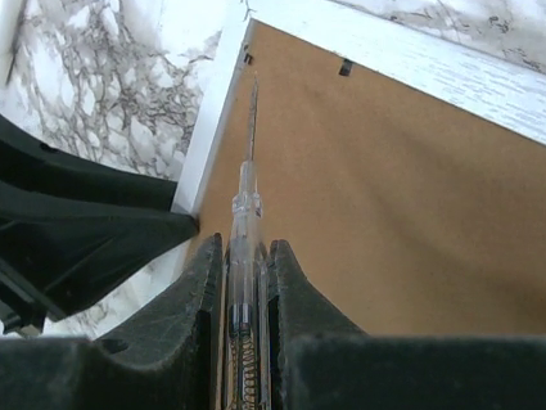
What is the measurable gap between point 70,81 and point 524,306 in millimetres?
399

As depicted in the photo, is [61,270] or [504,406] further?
[61,270]

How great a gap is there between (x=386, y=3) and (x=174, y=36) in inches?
6.18

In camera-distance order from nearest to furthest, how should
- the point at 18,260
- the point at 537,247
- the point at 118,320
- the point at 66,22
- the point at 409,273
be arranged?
the point at 537,247
the point at 409,273
the point at 18,260
the point at 118,320
the point at 66,22

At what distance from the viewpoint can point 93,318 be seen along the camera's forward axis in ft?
1.35

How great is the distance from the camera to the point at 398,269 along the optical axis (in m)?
0.18

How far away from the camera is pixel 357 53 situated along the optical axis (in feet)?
0.60

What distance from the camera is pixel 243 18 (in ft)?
0.75

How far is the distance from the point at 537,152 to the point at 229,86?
0.14 m

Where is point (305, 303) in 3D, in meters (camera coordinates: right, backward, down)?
(0.006, -0.094, 0.018)

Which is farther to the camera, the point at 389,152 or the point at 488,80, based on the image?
the point at 389,152

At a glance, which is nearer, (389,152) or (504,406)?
(504,406)

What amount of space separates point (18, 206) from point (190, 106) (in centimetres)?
12.3

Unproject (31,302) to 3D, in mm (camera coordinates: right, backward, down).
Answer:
(-115, -240, 46)

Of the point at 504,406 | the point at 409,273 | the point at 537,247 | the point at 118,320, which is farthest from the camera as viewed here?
the point at 118,320

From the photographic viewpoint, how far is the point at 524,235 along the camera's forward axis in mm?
151

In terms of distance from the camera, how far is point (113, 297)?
1.262 ft

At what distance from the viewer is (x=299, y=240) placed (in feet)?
0.71

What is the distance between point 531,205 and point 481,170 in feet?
0.06

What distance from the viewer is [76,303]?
0.831 feet

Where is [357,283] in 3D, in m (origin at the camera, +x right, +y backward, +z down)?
(0.033, -0.198, 0.030)

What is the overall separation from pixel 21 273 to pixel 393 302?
0.16m

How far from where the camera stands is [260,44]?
0.23 metres
